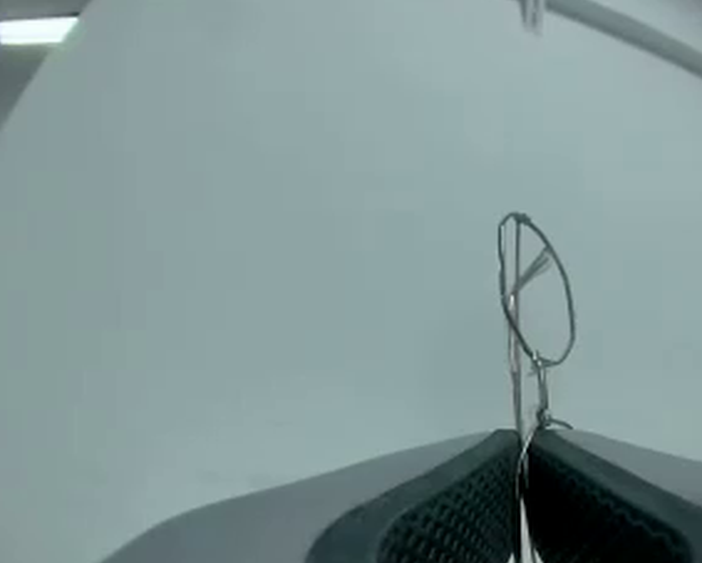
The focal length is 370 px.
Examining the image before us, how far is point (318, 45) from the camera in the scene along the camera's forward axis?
661mm

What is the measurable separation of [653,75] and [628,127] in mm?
289

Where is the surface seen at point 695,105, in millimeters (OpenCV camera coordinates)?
(903, -499, 658)

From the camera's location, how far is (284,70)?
0.641 m

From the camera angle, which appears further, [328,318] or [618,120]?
[618,120]

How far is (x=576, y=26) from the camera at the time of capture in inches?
28.40

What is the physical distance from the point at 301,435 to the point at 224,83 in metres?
0.564

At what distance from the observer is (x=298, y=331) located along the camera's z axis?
51.8 centimetres

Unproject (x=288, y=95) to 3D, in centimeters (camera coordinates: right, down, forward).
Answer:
(-12.0, -30.7, 62.5)

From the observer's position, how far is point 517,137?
604 mm

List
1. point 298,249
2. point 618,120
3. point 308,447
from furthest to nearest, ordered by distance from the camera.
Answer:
1. point 618,120
2. point 298,249
3. point 308,447

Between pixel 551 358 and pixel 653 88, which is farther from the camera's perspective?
pixel 653 88

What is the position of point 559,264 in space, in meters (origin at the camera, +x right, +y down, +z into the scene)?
(0.322, -0.024, 0.526)

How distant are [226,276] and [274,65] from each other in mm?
382

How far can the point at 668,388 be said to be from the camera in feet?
1.517

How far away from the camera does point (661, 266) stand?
1.723 feet

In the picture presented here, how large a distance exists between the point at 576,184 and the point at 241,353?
60.6 centimetres

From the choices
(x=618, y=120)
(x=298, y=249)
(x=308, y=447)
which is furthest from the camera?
(x=618, y=120)

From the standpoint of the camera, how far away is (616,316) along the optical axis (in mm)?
504

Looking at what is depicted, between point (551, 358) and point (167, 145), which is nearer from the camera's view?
point (551, 358)

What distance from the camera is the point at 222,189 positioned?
576 mm

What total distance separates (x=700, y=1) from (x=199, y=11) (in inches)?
65.14

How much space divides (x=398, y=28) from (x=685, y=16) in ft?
3.374
